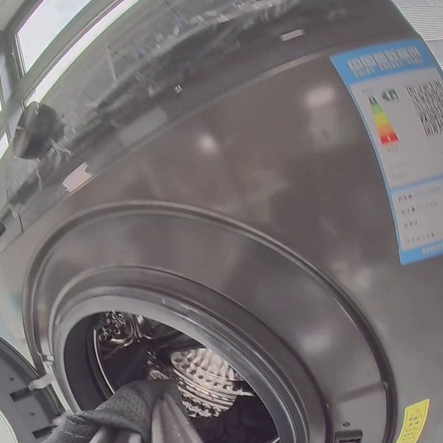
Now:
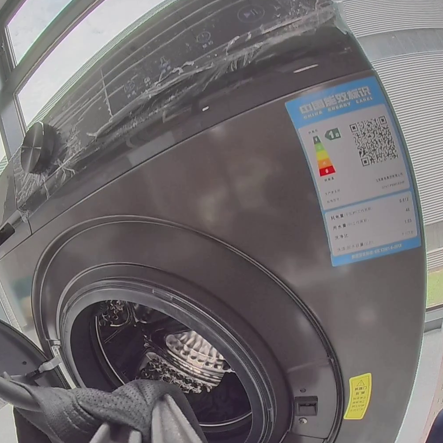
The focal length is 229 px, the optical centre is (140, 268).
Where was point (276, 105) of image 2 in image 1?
[318, 60]
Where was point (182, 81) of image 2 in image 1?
[203, 33]
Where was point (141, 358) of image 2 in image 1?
[144, 376]
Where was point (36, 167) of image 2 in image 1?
[28, 150]
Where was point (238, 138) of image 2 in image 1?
[278, 98]
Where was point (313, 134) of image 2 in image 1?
[368, 94]
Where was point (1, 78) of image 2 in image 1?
[9, 85]
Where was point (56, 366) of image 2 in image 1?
[48, 384]
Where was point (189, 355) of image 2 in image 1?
[195, 375]
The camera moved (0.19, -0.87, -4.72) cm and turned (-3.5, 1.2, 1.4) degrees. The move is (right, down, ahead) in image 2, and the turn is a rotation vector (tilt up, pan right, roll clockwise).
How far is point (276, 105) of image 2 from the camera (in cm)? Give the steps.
Match in image 1: (318, 60)
Lens distortion: too large to triangulate
Depth by eye ≈ 11.3 cm
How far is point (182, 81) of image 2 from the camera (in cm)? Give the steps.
Match in image 1: (203, 33)
Lens distortion: too large to triangulate
Depth by eye ≈ 13.1 cm
